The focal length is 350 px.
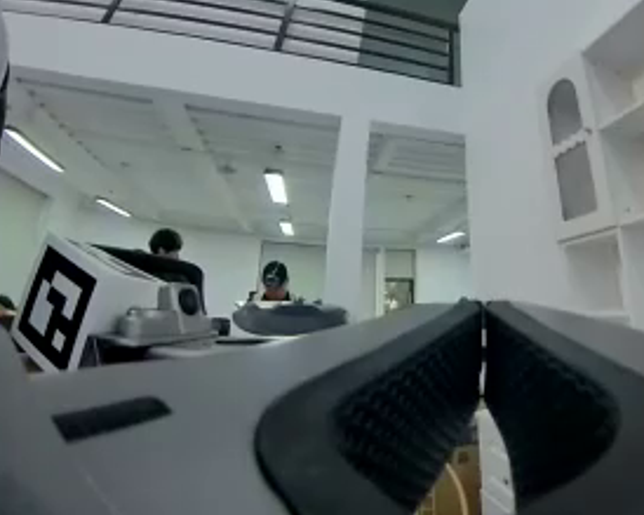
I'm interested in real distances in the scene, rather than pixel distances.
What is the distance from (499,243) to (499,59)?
1.241m

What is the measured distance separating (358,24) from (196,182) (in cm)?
309.3

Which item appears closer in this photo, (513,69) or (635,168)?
(635,168)

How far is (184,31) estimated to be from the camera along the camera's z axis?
2.779 metres

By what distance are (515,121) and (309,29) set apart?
2.041 meters

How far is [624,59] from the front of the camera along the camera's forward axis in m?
0.781

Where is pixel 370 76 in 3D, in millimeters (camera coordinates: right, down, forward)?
(292, -1355, 2518)

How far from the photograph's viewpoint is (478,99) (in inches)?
87.70

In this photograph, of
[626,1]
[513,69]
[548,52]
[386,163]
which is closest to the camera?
[626,1]

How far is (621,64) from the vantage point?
807 millimetres

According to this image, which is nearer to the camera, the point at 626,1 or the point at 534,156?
the point at 626,1

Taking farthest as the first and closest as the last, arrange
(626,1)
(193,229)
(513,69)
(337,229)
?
1. (193,229)
2. (337,229)
3. (513,69)
4. (626,1)

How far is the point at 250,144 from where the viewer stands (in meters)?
3.719

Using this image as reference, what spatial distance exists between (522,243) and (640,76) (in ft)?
3.437

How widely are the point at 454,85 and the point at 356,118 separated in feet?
3.090

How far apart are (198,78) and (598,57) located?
2.604 meters

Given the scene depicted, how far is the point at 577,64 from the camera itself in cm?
85.1

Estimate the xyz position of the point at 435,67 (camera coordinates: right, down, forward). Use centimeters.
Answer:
(90.2, -163.4, 270.3)

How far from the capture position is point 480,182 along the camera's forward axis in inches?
86.68

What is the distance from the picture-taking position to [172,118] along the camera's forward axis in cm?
320.3

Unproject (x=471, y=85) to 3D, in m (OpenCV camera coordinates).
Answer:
(1.086, -1.300, 2.362)

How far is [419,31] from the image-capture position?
9.225ft

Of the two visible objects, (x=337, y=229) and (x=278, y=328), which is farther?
(x=337, y=229)
